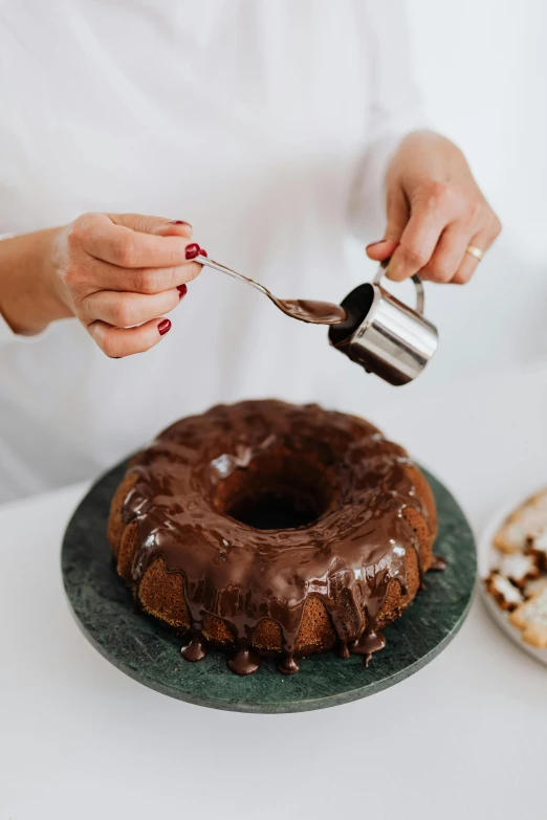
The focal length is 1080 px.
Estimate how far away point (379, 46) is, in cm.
99.0
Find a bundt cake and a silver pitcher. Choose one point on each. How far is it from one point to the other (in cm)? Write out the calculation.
Bundt cake: at (275, 532), depth ≈ 76.1 cm
Silver pitcher: at (386, 332), depth ≈ 79.3 cm
Difference across the image ≈ 16.5 cm
Depth difference = 79.3 - 76.1 = 3.2 cm
Straight-line distance = √(difference across the image² + depth difference²) = √(16.5² + 3.2²) = 16.8 cm
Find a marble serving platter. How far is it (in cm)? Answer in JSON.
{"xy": [263, 686], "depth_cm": 69.6}
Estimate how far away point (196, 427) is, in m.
0.859
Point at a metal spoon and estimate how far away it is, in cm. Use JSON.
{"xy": [286, 304], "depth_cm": 76.7}
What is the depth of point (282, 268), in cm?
104.4
